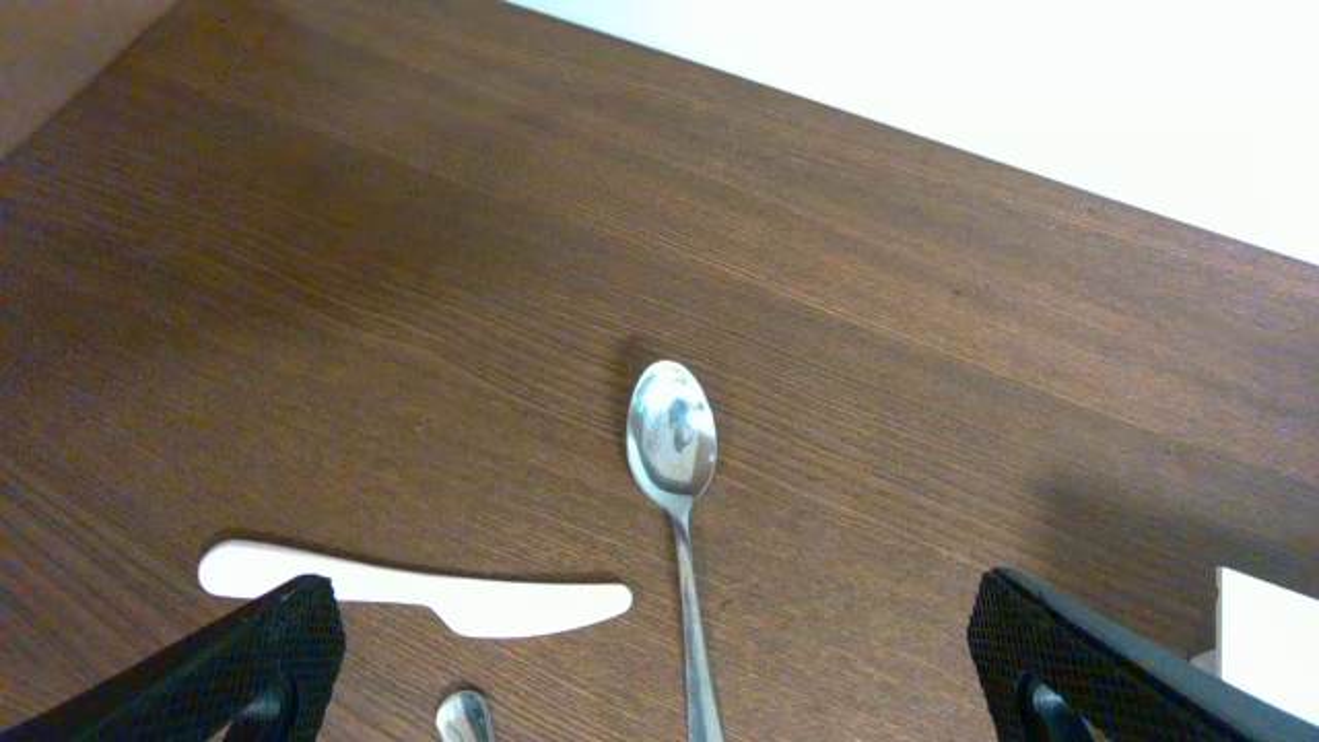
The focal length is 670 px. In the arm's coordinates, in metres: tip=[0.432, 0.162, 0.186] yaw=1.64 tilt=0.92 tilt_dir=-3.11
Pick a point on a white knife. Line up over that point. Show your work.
White knife: pixel (491, 609)
Where the gripper would land: (631, 673)
Gap right in the picture: about -0.059 m
Gap up in the picture: about 0.023 m
Picture right, in the arm's axes = (cos(yaw), sin(yaw)) = (cos(1.64), sin(1.64)) = (-0.069, 0.998)
Picture up, in the arm's axes = (-sin(yaw), cos(yaw)) = (-0.998, -0.069)
Move = gap right * picture right + gap up * picture up = -0.059 * (-0.069, 0.998) + 0.023 * (-0.998, -0.069) = (-0.019, -0.060) m
New position = tip + move = (0.432, 0.162) + (-0.019, -0.060) = (0.413, 0.102) m
Length of the move = sqrt((-0.019)^2 + (-0.060)^2) = 0.063 m
Already lined up (within 0.02 m)? 0.063 >= 0.02, so no
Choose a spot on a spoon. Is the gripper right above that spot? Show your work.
Spoon: pixel (670, 419)
Where the gripper would land: (631, 673)
Gap right in the picture: about 0.014 m
Gap up in the picture: about 0.102 m
Picture right, in the arm's axes = (cos(yaw), sin(yaw)) = (cos(1.64), sin(1.64)) = (-0.069, 0.998)
Picture up, in the arm's axes = (-sin(yaw), cos(yaw)) = (-0.998, -0.069)
Move = gap right * picture right + gap up * picture up = 0.014 * (-0.069, 0.998) + 0.102 * (-0.998, -0.069) = (-0.103, 0.007) m
New position = tip + move = (0.432, 0.162) + (-0.103, 0.007) = (0.329, 0.169) m
Length of the move = sqrt((-0.103)^2 + 0.007^2) = 0.103 m
Lined up (within 0.02 m)? 0.103 >= 0.02, so no
